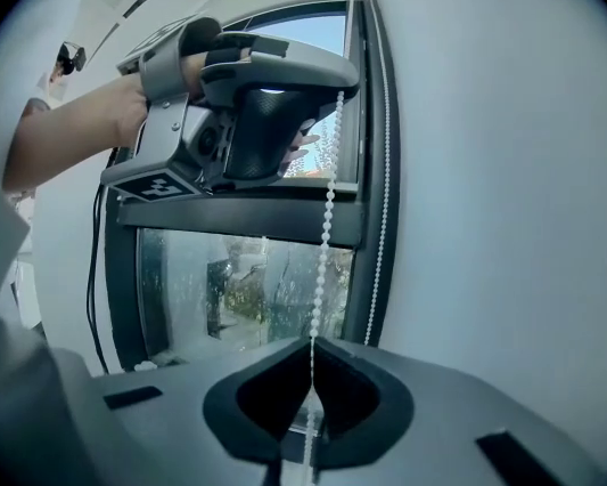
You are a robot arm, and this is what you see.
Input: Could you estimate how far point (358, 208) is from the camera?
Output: 24.3 centimetres.
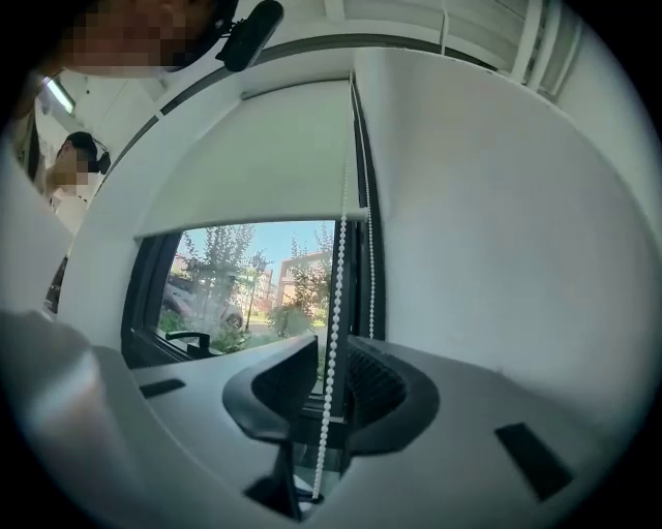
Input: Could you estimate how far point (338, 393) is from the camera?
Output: 20.1 centimetres.
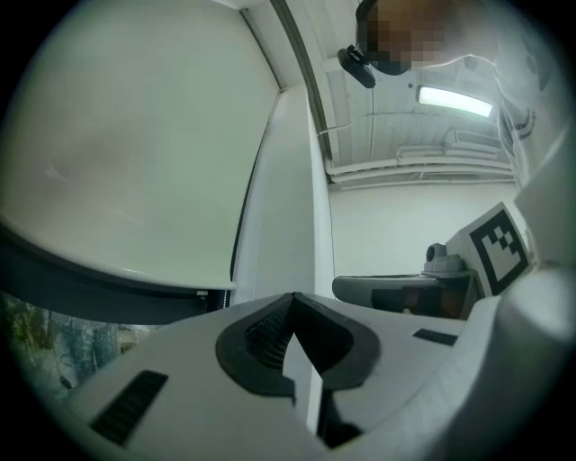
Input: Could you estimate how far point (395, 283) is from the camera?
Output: 8.6 centimetres.
